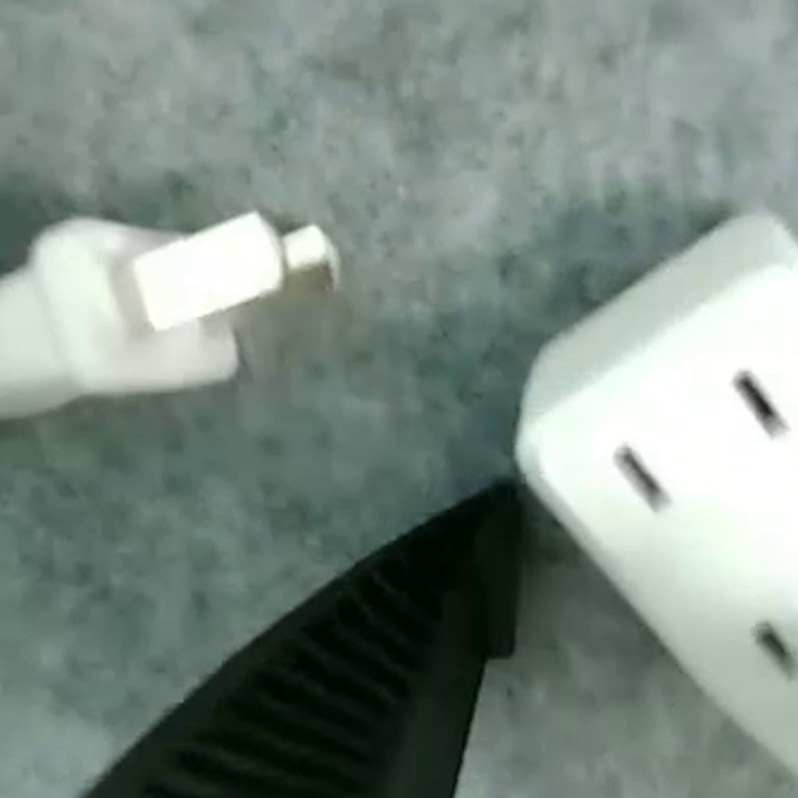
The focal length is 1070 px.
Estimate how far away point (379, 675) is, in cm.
9.6
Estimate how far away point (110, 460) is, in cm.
11.0
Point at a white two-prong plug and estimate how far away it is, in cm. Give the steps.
Pixel: (163, 298)
Endpoints: (45, 231), (78, 396)
Apparent size = √((78 − 45)² + (396 − 231)²) = 168 px
True size ≈ 1.5 cm
Distance = focal length × true size ÷ apparent size = 1070 × 1.5 ÷ 168 = 9.6 cm
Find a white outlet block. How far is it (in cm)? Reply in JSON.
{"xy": [780, 506], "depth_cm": 8.9}
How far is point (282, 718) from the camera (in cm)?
8.9
